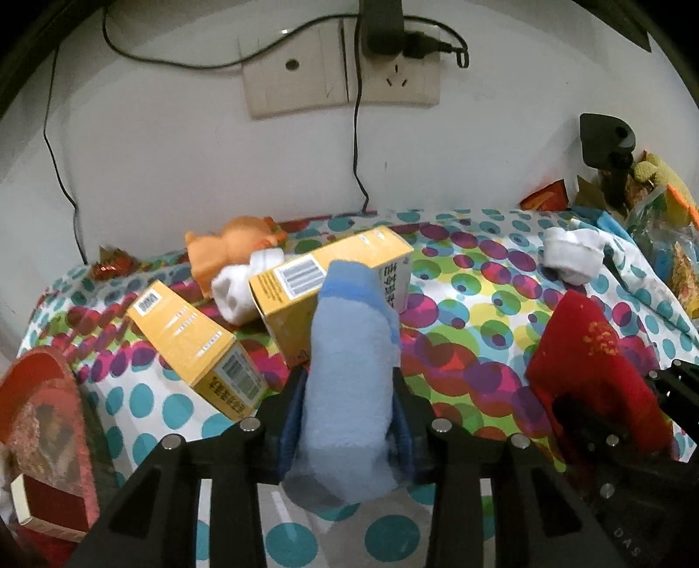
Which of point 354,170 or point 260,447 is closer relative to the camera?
point 260,447

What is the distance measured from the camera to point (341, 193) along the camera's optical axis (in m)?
0.255

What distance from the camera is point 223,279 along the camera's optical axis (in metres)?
0.151

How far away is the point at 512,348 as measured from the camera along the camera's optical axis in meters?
0.147

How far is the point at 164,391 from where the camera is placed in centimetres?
14.0

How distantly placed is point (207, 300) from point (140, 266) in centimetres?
14.6

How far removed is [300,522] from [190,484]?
67 mm

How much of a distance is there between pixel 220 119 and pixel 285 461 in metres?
0.256

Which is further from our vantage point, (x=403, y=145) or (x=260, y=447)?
(x=403, y=145)

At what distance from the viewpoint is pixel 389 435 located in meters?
0.083

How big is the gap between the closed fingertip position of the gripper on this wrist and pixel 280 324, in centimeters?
3.9

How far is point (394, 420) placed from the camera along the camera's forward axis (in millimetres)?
86

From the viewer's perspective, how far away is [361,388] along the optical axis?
86mm

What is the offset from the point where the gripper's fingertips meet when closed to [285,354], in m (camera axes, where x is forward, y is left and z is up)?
(0.011, 0.032, 0.006)

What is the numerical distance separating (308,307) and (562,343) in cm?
13.8

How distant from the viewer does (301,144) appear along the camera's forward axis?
8.39 inches

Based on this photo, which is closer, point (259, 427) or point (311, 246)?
point (259, 427)

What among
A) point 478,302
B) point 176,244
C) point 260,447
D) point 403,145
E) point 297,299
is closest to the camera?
point 260,447

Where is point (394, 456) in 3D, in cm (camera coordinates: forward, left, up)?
(8.0, -1.7, -5.3)

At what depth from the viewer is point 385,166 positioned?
9.38 inches

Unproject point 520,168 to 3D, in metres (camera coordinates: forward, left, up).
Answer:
(0.242, -0.210, 0.159)

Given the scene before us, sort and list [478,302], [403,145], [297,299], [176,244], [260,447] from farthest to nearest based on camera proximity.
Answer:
[176,244], [403,145], [478,302], [297,299], [260,447]

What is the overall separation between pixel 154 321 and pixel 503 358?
0.203m

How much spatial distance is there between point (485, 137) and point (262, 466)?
1.044 ft

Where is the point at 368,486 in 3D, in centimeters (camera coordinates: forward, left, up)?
(7.5, -0.8, -6.3)

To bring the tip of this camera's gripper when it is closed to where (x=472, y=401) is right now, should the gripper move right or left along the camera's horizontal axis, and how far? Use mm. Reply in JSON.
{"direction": "right", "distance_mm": 70}

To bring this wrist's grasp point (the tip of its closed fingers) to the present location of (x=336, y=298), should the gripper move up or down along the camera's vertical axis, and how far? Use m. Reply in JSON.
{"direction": "up", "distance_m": 0.036}
